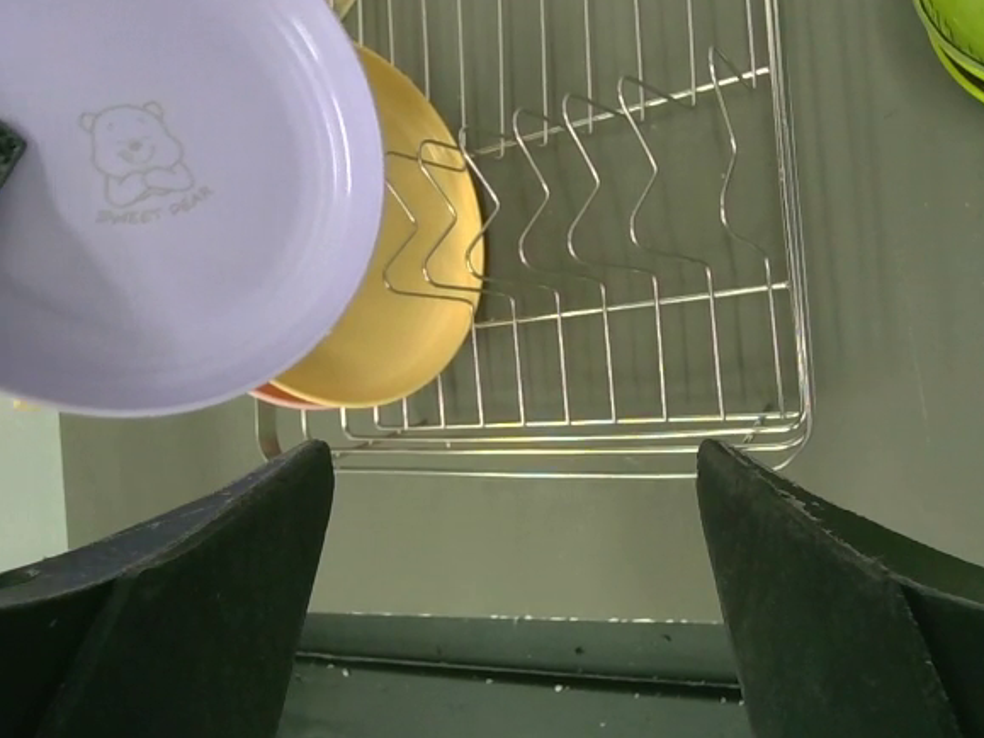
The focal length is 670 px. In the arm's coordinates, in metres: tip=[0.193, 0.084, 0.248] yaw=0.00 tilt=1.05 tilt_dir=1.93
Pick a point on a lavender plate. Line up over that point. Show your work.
Lavender plate: pixel (184, 216)
Where the gripper would land: (754, 429)
Error right in the picture ≈ -0.179 m
Error up in the picture ≈ 0.088 m
Picture right, in the arm's axes = (cos(yaw), sin(yaw)) = (cos(0.00), sin(0.00)) = (1.000, 0.000)
Picture up, in the arm's axes = (-sin(yaw), cos(yaw)) = (0.000, 1.000)
Move = error right × picture right + error up × picture up = -0.179 × (1.000, 0.000) + 0.088 × (0.000, 1.000) = (-0.179, 0.088) m
New position = tip + move = (0.193, 0.084) + (-0.179, 0.088) = (0.014, 0.172) m
Length of the move = √((-0.179)² + 0.088²) = 0.199 m
Already lined up (within 0.02 m)? 0.199 ≥ 0.02, so no
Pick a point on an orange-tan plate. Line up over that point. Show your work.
Orange-tan plate: pixel (400, 332)
Where the gripper would land: (754, 429)
Error right in the picture ≈ -0.182 m
Error up in the picture ≈ 0.055 m
Picture right, in the arm's axes = (cos(yaw), sin(yaw)) = (cos(0.00), sin(0.00)) = (1.000, 0.000)
Picture up, in the arm's axes = (-sin(yaw), cos(yaw)) = (0.000, 1.000)
Move = error right × picture right + error up × picture up = -0.182 × (1.000, 0.000) + 0.055 × (0.000, 1.000) = (-0.182, 0.055) m
New position = tip + move = (0.193, 0.084) + (-0.182, 0.055) = (0.011, 0.139) m
Length of the move = √((-0.182)² + 0.055²) = 0.190 m
Already lined up (within 0.02 m)? 0.190 ≥ 0.02, so no
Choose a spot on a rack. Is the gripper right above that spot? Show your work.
Rack: pixel (607, 84)
Where the gripper would land: (754, 429)
Error right in the picture ≈ -0.080 m
Error up in the picture ≈ 0.207 m
Picture right, in the arm's axes = (cos(yaw), sin(yaw)) = (cos(0.00), sin(0.00)) = (1.000, 0.000)
Picture up, in the arm's axes = (-sin(yaw), cos(yaw)) = (0.000, 1.000)
Move = error right × picture right + error up × picture up = -0.080 × (1.000, 0.000) + 0.207 × (0.000, 1.000) = (-0.080, 0.207) m
New position = tip + move = (0.193, 0.084) + (-0.080, 0.207) = (0.113, 0.291) m
Length of the move = √((-0.080)² + 0.207²) = 0.222 m
Lined up (within 0.02 m)? 0.222 ≥ 0.02, so no
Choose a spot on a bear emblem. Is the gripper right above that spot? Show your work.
Bear emblem: pixel (135, 148)
Where the gripper would land: (754, 429)
Error right in the picture ≈ -0.181 m
Error up in the picture ≈ 0.111 m
Picture right, in the arm's axes = (cos(yaw), sin(yaw)) = (cos(0.00), sin(0.00)) = (1.000, 0.000)
Picture up, in the arm's axes = (-sin(yaw), cos(yaw)) = (0.000, 1.000)
Move = error right × picture right + error up × picture up = -0.181 × (1.000, 0.000) + 0.111 × (0.000, 1.000) = (-0.181, 0.111) m
New position = tip + move = (0.193, 0.084) + (-0.181, 0.111) = (0.012, 0.195) m
Length of the move = √((-0.181)² + 0.111²) = 0.212 m
Lined up (within 0.02 m)? 0.212 ≥ 0.02, so no
